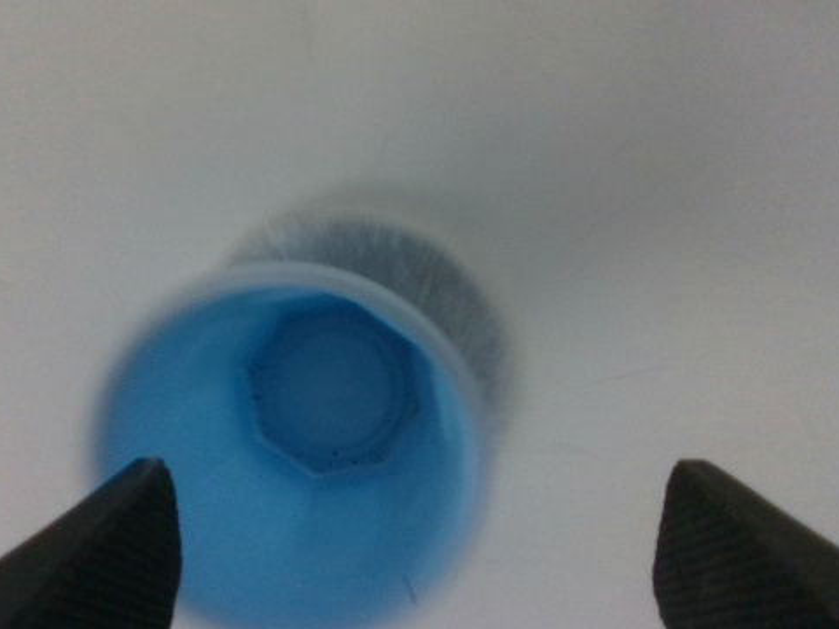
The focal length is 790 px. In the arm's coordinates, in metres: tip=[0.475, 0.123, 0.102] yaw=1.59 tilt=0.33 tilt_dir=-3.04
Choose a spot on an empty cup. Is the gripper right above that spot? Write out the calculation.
Empty cup: pixel (331, 420)
Going straight down, the gripper lands at: (405, 430)
Error right in the picture ~ -0.020 m
Error up in the picture ~ 0.002 m
Picture right, in the arm's axes = (cos(yaw), sin(yaw)) = (cos(1.59), sin(1.59)) = (-0.019, 1.000)
Picture up, in the arm's axes = (-sin(yaw), cos(yaw)) = (-1.000, -0.019)
Move = error right * picture right + error up * picture up = -0.020 * (-0.019, 1.000) + 0.002 * (-1.000, -0.019) = (-0.002, -0.020) m
Target = tip + move = (0.475, 0.123) + (-0.002, -0.020) = (0.473, 0.103) m
Length of the move = sqrt((-0.002)**2 + (-0.020)**2) = 0.02010 m
Lined up (within 0.02 m)? 0.02010 >= 0.02, so no
